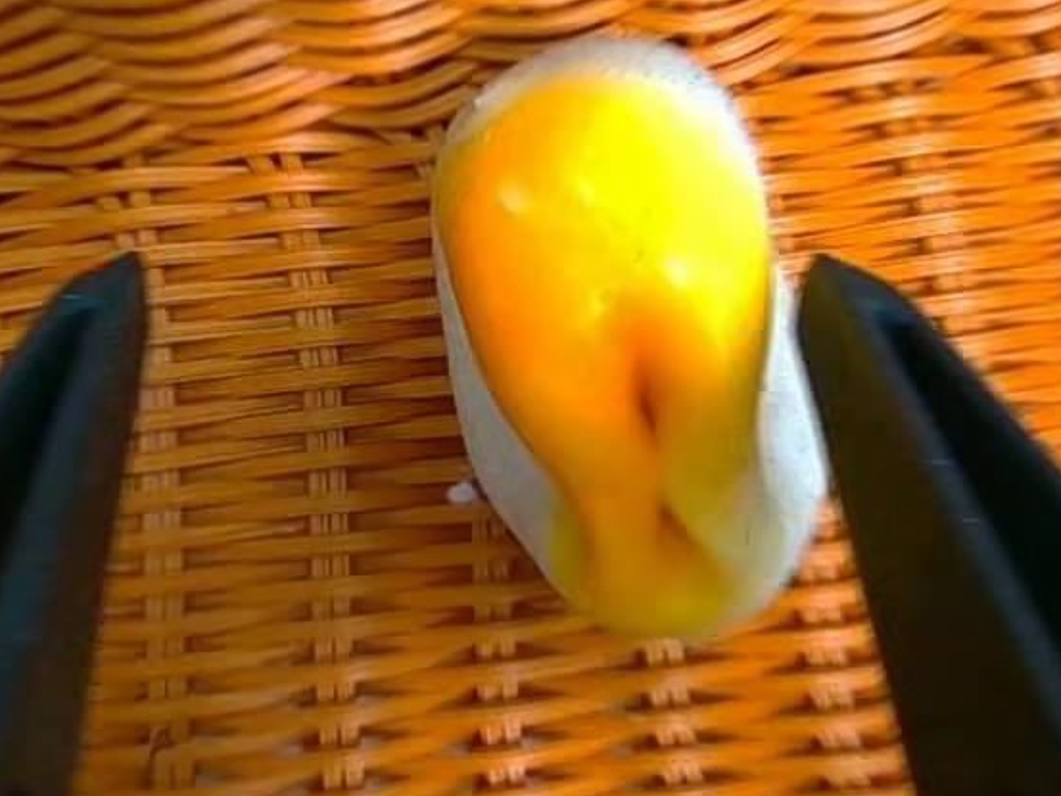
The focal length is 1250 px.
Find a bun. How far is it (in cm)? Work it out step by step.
Position in the image: (626, 415)
Endpoints: (566, 42), (681, 637)
Size in pixels = sqrt((681 - 566)^2 + (637 - 42)^2) = 606 px
Physical size: about 7.1 cm
Depth = focal length * physical size / size in pixels = 1250 * 7.1 / 606 = 14.6 cm
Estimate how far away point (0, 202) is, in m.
0.186
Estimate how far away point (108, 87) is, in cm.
16.9
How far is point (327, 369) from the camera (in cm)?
18.4
